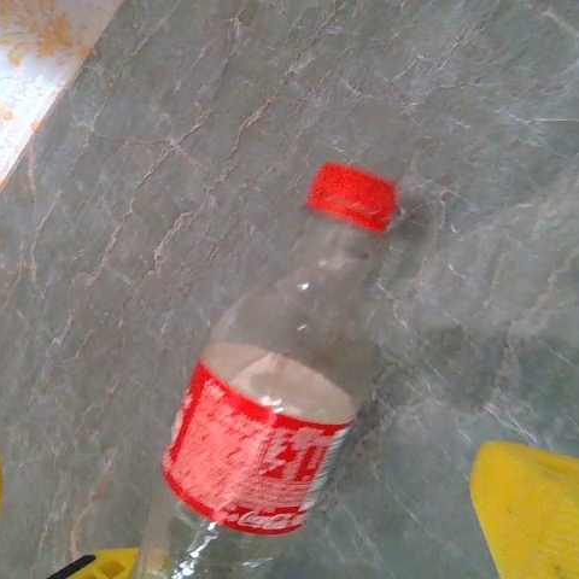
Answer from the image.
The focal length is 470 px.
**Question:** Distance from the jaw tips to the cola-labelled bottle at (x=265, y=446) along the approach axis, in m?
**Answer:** 0.046 meters along the approach axis.

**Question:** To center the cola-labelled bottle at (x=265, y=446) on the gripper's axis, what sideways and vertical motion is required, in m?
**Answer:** It's 0.010 meters right and 0.041 meters down in the gripper's frame.

